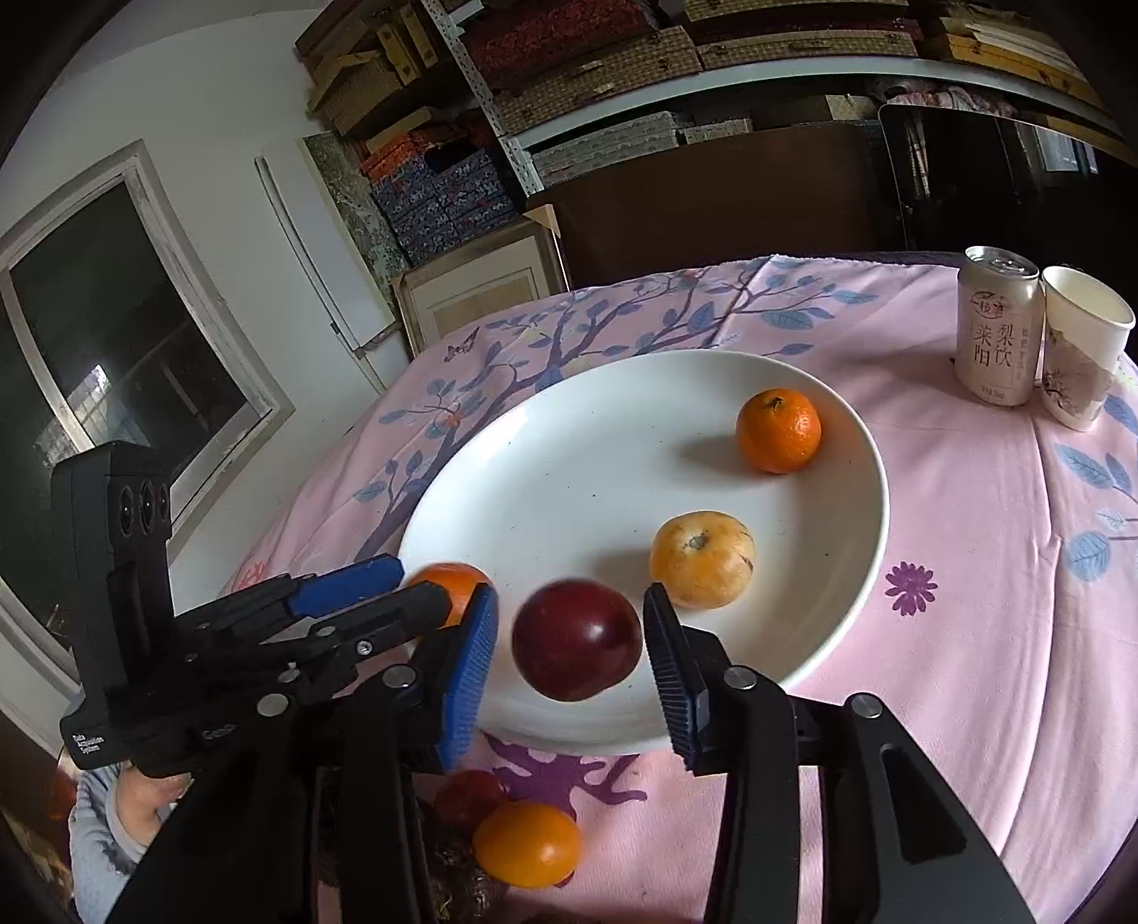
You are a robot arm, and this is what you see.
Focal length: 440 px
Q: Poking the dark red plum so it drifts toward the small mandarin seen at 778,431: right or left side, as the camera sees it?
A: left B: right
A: A
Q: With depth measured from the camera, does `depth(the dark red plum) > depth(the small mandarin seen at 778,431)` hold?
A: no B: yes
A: A
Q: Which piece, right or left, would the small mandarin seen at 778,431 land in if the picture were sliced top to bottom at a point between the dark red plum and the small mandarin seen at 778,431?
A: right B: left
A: A
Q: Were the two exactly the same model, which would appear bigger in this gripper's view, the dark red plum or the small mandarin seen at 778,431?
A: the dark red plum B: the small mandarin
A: A
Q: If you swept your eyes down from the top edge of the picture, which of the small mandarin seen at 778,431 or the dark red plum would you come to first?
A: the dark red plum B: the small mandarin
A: B
